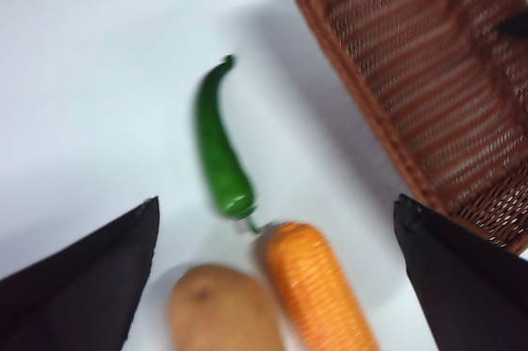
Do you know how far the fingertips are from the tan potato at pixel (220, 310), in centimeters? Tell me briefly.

14.5 cm, roughly.

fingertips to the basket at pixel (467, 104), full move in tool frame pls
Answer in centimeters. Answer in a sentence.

It's 17.6 cm to the right, 5.2 cm down and 26.8 cm forward in the gripper's frame.

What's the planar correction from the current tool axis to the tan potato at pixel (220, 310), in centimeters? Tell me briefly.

Move 3.3 cm to the left and 11.6 cm down.

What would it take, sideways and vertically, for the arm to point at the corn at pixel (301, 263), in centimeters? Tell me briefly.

Roughly 1.6 cm to the right and 11.9 cm down.

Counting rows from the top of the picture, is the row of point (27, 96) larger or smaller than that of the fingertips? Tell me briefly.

The row number is smaller for point (27, 96).

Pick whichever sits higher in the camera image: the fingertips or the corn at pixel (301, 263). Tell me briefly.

The fingertips are higher in the camera image.

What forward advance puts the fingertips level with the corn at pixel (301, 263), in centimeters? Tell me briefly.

12.6 cm or so.

